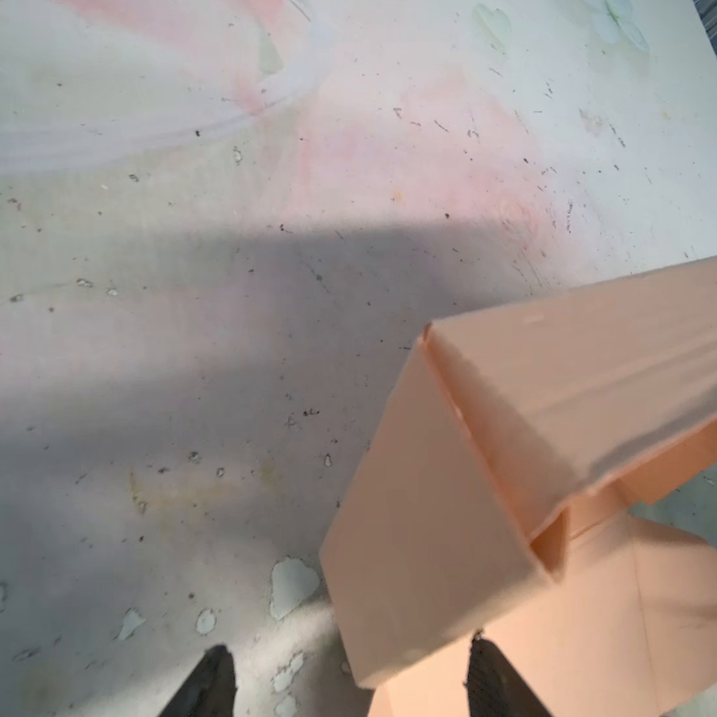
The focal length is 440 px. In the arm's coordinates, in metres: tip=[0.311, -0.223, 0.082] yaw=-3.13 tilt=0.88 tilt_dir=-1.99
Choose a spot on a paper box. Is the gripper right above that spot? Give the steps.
Paper box: pixel (620, 642)
Where the gripper would land: (261, 610)
Error right in the picture: about 0.179 m
Error up in the picture: about -0.022 m
Picture right, in the arm's axes = (cos(yaw), sin(yaw)) = (cos(-3.13), sin(-3.13)) = (-1.000, -0.012)
Picture up, in the arm's axes = (-sin(yaw), cos(yaw)) = (0.012, -1.000)
Move = error right * picture right + error up * picture up = 0.179 * (-1.000, -0.012) + (-0.022) * (0.012, -1.000) = (-0.179, 0.020) m
Target = tip + move = (0.311, -0.223) + (-0.179, 0.020) = (0.132, -0.203) m
Distance to move = sqrt((-0.179)^2 + 0.020^2) = 0.180 m
Lined up (within 0.02 m)? 0.180 >= 0.02, so no
